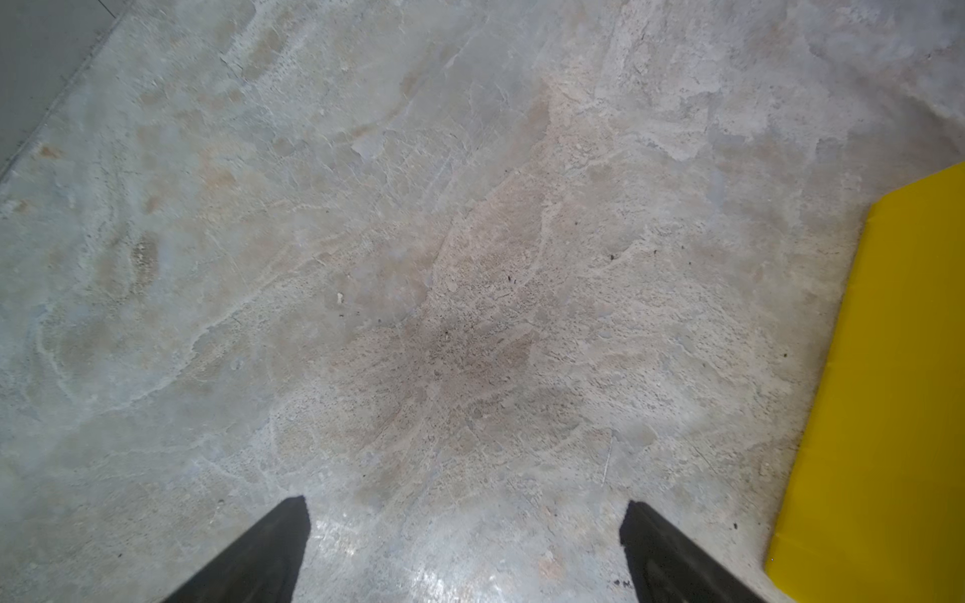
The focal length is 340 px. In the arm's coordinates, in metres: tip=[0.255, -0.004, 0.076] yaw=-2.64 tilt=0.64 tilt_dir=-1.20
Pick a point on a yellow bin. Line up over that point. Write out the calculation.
Yellow bin: pixel (869, 532)
Spot straight below the gripper: (455, 451)
Offset right in the image ≈ 0.166 m
Offset up in the image ≈ -0.026 m
Image right, in the arm's axes = (cos(yaw), sin(yaw)) = (cos(-2.64), sin(-2.64)) = (-0.877, -0.481)
Image up, in the arm's axes = (-sin(yaw), cos(yaw)) = (0.481, -0.877)
Move = offset right · image right + offset up · image up = 0.166 · (-0.877, -0.481) + (-0.026) · (0.481, -0.877) = (-0.158, -0.057) m
Target = tip + move = (0.255, -0.004) + (-0.158, -0.057) = (0.097, -0.061) m
Distance to move = √((-0.158)² + (-0.057)²) = 0.168 m
Already lined up (within 0.02 m)? 0.168 ≥ 0.02, so no
